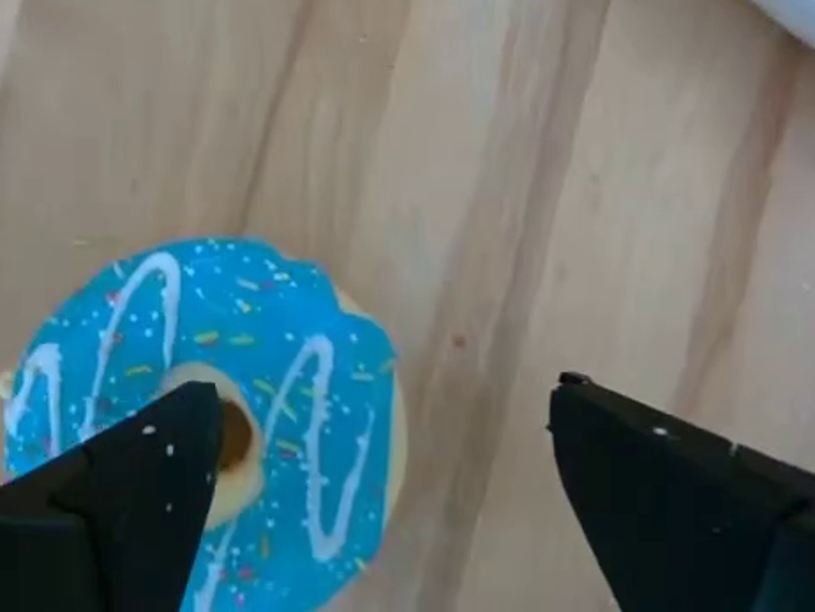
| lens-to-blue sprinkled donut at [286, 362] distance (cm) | 10.8 |
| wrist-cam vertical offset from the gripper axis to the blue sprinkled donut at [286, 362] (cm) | 0.6 up |
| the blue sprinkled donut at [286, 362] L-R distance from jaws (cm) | 1.9 to the left |
